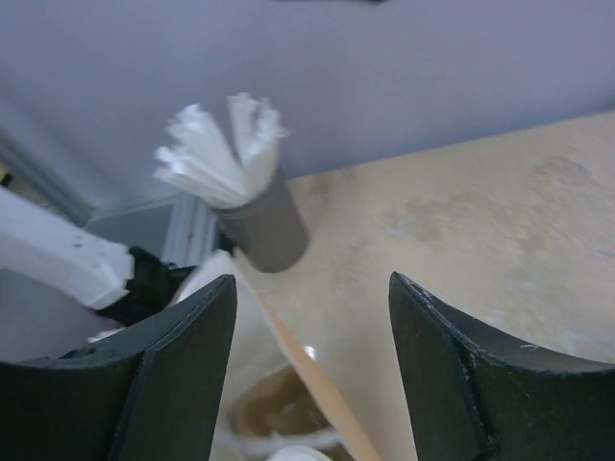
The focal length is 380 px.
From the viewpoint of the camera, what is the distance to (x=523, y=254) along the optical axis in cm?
49.0

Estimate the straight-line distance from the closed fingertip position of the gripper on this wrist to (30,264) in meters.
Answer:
0.35

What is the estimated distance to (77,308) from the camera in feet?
2.03

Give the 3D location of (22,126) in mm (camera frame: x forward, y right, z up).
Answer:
(612, -480, 181)

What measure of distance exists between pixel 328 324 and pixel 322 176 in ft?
0.91

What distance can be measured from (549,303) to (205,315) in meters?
0.46

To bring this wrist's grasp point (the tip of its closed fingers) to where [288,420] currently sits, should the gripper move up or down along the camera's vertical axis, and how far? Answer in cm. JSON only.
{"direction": "down", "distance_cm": 19.8}

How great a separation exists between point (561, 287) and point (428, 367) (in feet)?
1.47

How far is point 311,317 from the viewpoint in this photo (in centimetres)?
51.4

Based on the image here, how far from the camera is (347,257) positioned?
1.823 feet

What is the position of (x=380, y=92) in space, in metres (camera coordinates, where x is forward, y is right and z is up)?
(0.585, 0.101, 0.223)

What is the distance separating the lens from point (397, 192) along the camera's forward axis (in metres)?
0.60

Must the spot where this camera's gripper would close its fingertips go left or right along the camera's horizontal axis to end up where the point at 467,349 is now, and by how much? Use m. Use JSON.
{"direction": "right", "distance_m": 0.032}

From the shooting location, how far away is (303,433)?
43.1 cm

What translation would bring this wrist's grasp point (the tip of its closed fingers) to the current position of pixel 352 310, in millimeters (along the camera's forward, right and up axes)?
(356, 51, -81)

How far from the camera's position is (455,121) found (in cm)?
63.0

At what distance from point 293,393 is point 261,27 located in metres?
0.47

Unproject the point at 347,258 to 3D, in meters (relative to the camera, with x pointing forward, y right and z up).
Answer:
(0.555, 0.047, -0.033)

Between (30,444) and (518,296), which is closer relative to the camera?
(30,444)

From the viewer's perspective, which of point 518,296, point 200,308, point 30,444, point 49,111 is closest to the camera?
point 30,444

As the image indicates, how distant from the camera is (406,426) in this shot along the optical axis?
1.346 ft

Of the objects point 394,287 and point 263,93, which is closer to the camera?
point 394,287

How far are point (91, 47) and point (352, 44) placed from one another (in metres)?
0.36

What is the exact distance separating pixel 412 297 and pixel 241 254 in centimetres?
51.8

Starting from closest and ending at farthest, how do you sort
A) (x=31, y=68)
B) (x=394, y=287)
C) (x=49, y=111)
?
(x=394, y=287), (x=31, y=68), (x=49, y=111)

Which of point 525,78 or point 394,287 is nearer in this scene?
point 394,287

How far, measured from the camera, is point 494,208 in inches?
21.26
